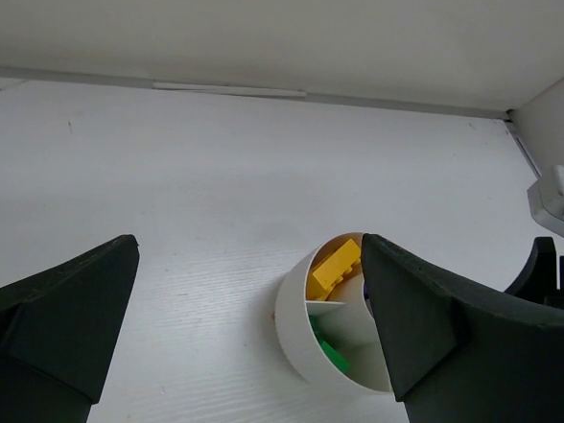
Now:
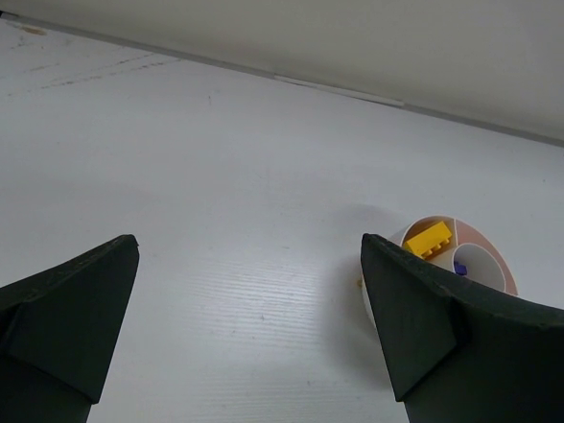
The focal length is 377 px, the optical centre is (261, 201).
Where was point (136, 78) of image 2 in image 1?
out of view
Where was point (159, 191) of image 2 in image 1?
[11, 259]
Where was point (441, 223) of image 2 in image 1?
[350, 240]
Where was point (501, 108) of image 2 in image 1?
[406, 85]
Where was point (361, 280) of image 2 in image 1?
[275, 311]
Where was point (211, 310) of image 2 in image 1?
hidden
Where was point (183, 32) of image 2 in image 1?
[20, 46]
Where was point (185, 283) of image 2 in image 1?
hidden
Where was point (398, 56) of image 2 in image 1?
[288, 45]
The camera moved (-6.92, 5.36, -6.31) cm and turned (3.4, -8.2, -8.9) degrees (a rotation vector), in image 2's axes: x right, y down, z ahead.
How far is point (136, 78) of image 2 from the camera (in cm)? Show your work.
In image 1: out of view, so can't triangulate
Estimated depth ≈ 49.5 cm
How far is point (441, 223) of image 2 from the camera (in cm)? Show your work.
In image 1: (350, 240)
Lens distortion: small
With the camera's turn undone = (350, 240) rotated by (-3.4, 8.2, 8.9) degrees = (401, 283)
Shift in y = 283 − 223 = 60 px
Pixels from centre = 283 − 201 = 82 px
Depth = (focal length × move down − pixels from centre × move ahead) / shift = (377 × 5.36 − 82 × (-6.31)) / 60 = (2020.72 − (-517.42)) / 60 = 2538.14 / 60 = 42.3 cm
